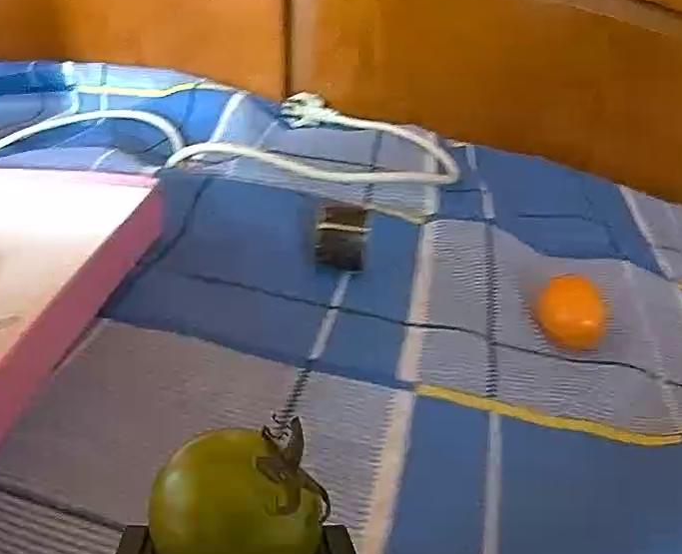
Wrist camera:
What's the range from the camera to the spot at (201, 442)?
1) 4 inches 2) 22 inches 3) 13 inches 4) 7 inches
1)
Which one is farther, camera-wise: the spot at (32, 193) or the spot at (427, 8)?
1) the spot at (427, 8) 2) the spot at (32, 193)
1)
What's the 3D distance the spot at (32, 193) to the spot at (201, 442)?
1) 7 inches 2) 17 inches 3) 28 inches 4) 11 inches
4)
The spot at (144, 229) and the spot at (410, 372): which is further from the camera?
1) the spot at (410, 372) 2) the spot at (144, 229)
2)
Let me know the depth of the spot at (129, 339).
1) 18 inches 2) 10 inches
2)
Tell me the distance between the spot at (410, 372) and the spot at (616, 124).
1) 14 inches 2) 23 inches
1)
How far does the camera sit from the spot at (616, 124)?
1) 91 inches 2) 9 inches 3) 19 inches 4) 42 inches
3)
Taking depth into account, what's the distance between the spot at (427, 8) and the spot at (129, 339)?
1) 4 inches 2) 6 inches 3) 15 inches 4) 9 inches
3)
